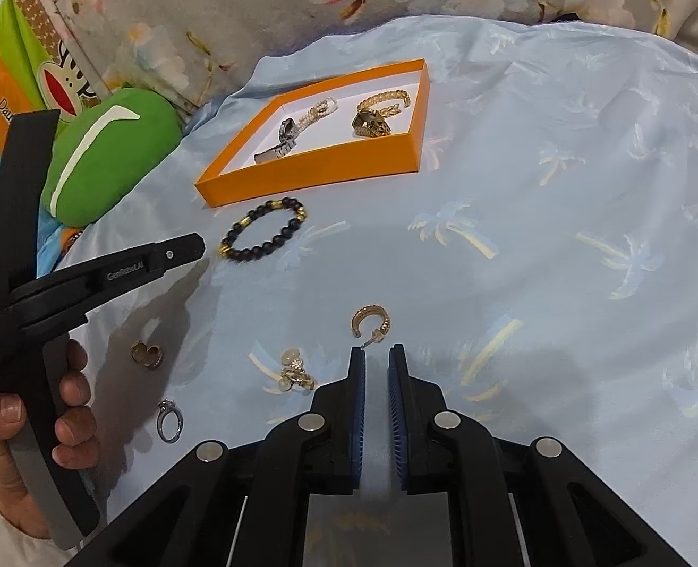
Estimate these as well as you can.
Camera-wise, pixel (275, 303) or pixel (286, 457), which is closer?

pixel (286, 457)

Camera-wise, pixel (352, 286) or pixel (238, 122), which is closer?

pixel (352, 286)

Camera-wise, pixel (351, 36) or pixel (345, 116), which is closer?

pixel (345, 116)

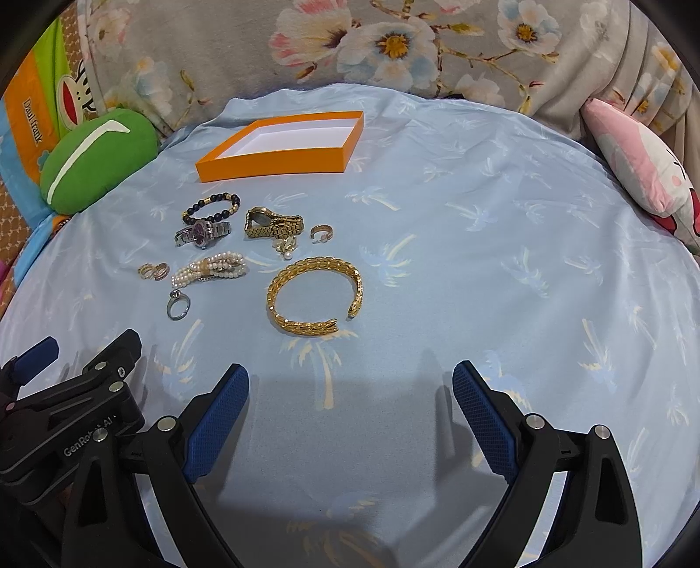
Camera-wise, pixel (429, 95) or pixel (284, 130), which is closer?

pixel (284, 130)

Camera-wise, pixel (447, 69) or pixel (260, 270), which is closer?

pixel (260, 270)

Camera-wise, pixel (267, 262) or pixel (278, 130), which is closer?

pixel (267, 262)

